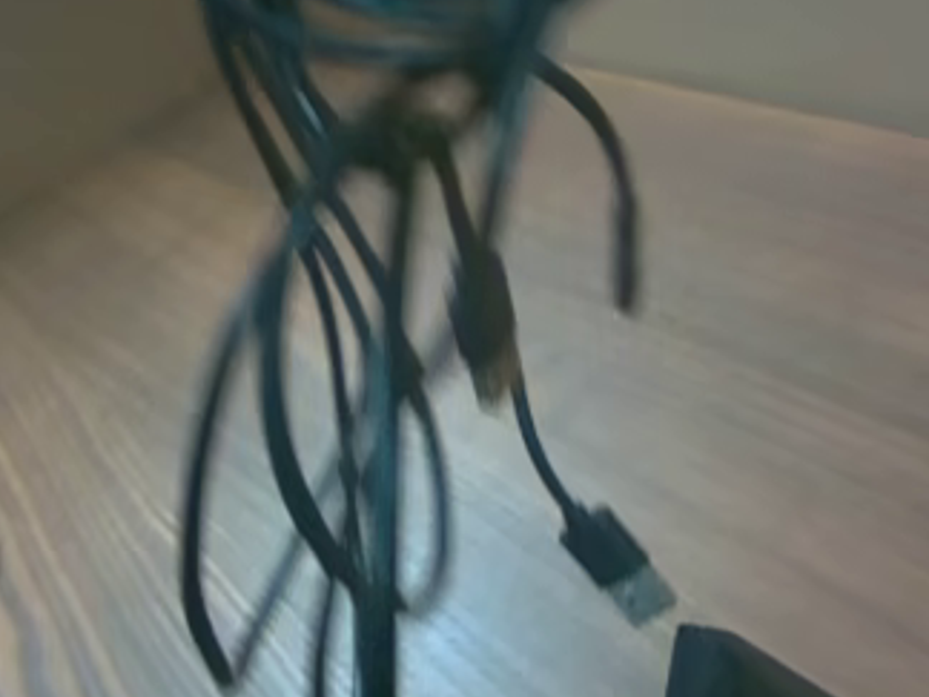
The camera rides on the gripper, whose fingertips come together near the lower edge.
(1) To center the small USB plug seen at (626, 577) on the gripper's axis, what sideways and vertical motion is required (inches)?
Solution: right 5.6 / down 8.8
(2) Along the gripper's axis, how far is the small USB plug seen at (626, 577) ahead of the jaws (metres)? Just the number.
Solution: 0.287
